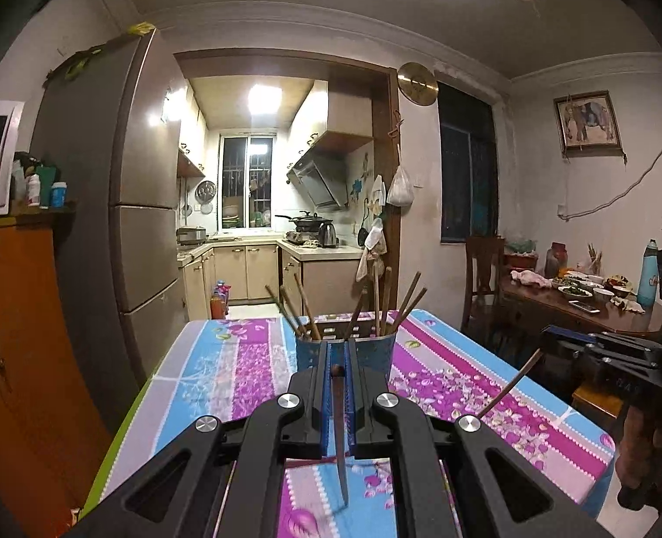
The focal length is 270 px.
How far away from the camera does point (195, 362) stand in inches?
20.23

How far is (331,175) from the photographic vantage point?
241.2cm

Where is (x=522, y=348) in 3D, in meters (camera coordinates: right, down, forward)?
(1.429, 0.579, 1.566)

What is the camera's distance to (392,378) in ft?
1.602

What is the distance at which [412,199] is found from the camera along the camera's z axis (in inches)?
64.15

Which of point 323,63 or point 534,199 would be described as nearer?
point 323,63

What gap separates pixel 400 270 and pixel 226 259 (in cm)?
212.3

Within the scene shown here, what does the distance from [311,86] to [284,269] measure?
182.6cm

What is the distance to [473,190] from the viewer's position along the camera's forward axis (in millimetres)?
1964

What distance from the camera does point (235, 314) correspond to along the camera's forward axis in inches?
113.04

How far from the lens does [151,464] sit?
0.143 feet

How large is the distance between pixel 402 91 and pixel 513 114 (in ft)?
4.343

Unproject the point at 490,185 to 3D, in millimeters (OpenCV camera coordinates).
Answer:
(1432, -768, 2041)

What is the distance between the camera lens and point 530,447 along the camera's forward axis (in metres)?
0.250

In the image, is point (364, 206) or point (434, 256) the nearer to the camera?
point (434, 256)

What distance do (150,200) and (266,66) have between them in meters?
1.201

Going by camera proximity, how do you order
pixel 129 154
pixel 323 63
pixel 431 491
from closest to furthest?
pixel 431 491, pixel 129 154, pixel 323 63

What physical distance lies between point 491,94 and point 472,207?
1.175 m

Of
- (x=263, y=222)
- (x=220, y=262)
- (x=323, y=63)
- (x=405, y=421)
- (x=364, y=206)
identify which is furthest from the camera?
(x=263, y=222)

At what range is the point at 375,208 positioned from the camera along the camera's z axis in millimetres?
1754

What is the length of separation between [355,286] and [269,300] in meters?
1.612

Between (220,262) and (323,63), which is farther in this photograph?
(220,262)

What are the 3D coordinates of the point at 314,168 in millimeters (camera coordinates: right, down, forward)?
(-153, -945, 2394)
